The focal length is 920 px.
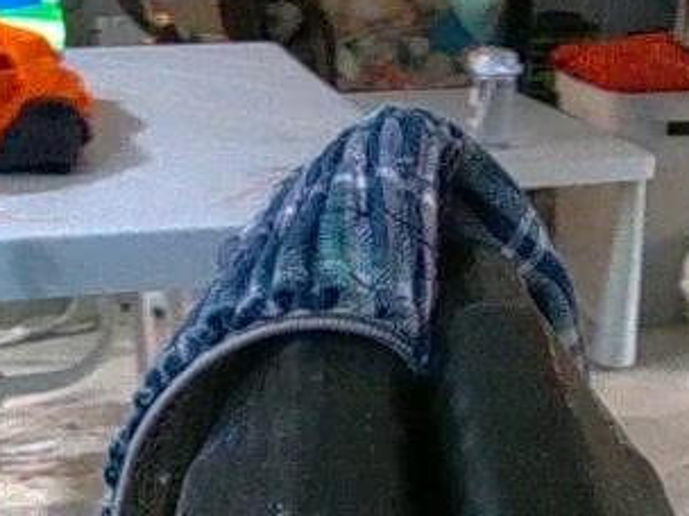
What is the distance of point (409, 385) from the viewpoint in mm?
72

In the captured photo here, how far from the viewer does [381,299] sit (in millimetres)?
76

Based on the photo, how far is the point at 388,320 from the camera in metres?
0.074

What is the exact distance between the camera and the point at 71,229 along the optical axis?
1.726 ft

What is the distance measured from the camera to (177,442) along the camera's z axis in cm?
7.9

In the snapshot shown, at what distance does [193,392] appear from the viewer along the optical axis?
0.078m

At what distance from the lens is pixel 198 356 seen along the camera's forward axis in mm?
78

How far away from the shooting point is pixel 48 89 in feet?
2.133

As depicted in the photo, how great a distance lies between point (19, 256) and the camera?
519 millimetres
